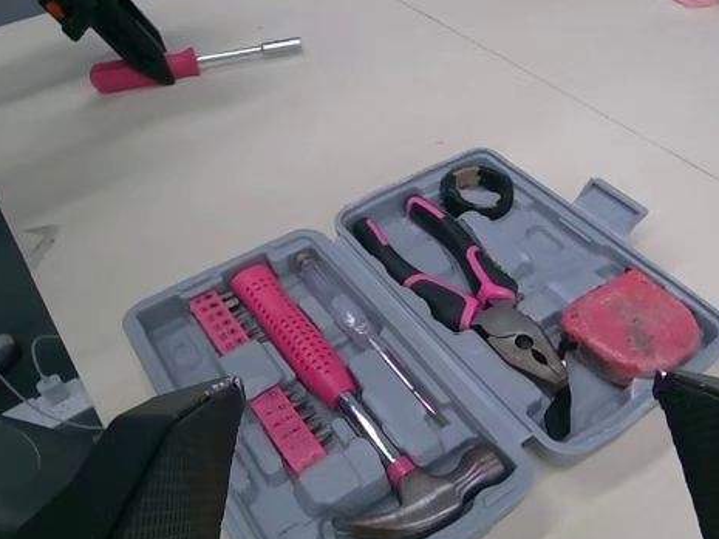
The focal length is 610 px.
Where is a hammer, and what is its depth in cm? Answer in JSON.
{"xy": [435, 502], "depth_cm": 25.3}
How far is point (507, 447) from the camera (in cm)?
26.7
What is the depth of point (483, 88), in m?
0.50
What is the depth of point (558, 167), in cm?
42.8
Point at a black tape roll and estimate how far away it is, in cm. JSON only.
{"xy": [466, 178], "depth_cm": 40.0}
